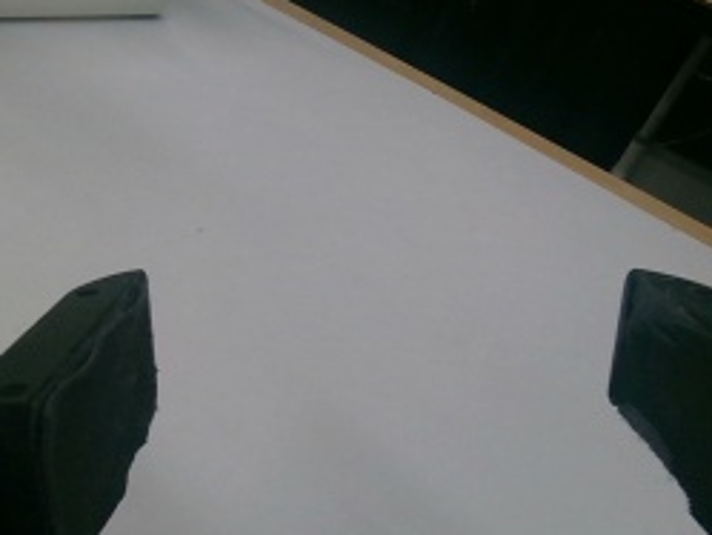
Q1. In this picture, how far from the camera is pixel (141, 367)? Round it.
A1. Roughly 9 centimetres from the viewpoint.

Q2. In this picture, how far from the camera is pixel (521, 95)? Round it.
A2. Roughly 179 centimetres from the viewpoint.

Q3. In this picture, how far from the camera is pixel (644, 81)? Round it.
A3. Roughly 161 centimetres from the viewpoint.

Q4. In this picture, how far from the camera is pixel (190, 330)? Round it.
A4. Roughly 21 centimetres from the viewpoint.

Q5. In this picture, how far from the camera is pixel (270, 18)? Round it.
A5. Roughly 52 centimetres from the viewpoint.

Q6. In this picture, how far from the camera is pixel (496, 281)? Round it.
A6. Roughly 30 centimetres from the viewpoint.

